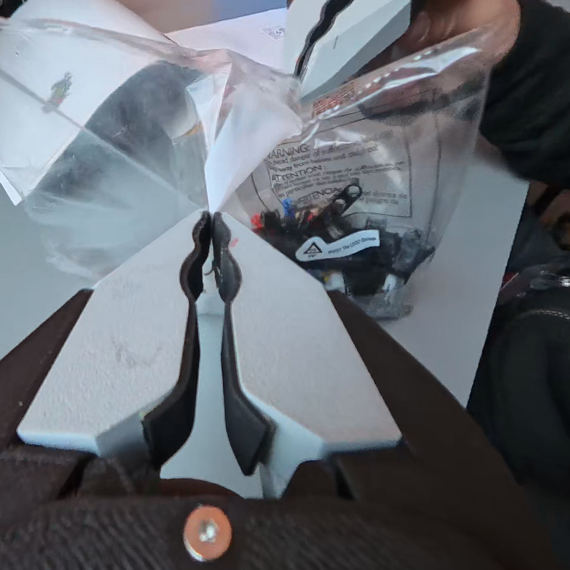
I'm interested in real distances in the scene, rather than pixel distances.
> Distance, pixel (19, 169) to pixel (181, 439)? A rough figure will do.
0.21 meters
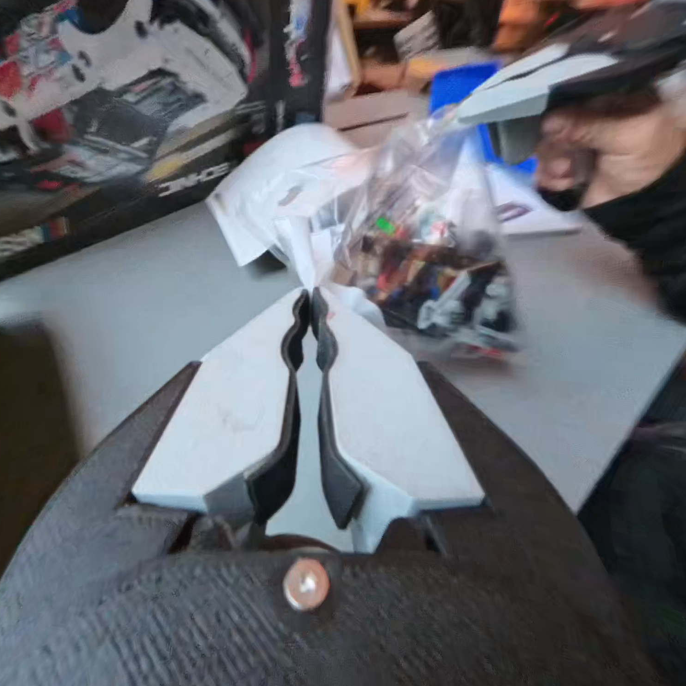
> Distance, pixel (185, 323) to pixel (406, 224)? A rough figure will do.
0.19 meters
